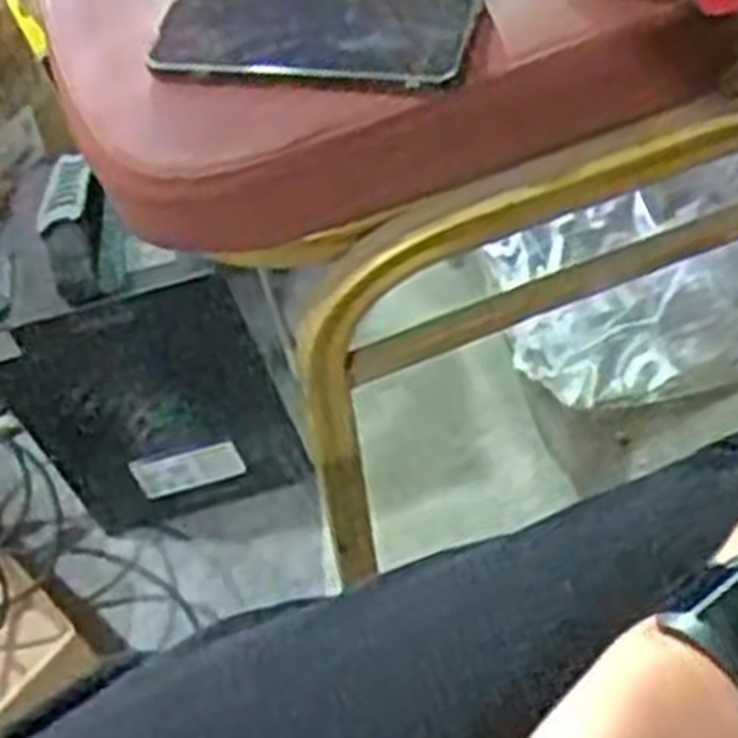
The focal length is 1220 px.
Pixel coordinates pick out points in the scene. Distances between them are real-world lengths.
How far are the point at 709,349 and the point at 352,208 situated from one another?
49.0 cm

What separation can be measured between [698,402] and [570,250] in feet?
0.519

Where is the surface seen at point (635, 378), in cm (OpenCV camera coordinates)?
(21.7, 0.8, 98.9)

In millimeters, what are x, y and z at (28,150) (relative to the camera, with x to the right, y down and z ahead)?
(-265, -171, 964)

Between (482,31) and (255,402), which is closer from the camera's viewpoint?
(482,31)

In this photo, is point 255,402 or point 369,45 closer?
point 369,45

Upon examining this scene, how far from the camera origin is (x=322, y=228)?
1.939ft

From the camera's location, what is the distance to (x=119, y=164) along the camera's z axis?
56.2 centimetres

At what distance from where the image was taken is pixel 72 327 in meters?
0.812

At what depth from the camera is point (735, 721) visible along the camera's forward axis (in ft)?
0.973

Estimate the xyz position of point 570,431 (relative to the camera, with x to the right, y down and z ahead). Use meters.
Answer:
(0.162, 0.050, 0.981)

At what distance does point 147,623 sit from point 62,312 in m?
0.306

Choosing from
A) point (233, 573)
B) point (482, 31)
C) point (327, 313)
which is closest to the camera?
point (482, 31)

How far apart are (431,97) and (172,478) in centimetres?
52.6

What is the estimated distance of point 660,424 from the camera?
0.965 meters

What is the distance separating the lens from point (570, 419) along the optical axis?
98.7 centimetres

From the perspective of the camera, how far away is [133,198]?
0.580 m

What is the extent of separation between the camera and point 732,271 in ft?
3.146

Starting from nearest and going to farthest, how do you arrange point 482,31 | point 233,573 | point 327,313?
point 482,31
point 327,313
point 233,573

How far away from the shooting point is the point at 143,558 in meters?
1.015

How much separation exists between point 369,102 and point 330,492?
265 millimetres

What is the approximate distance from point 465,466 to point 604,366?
148 mm
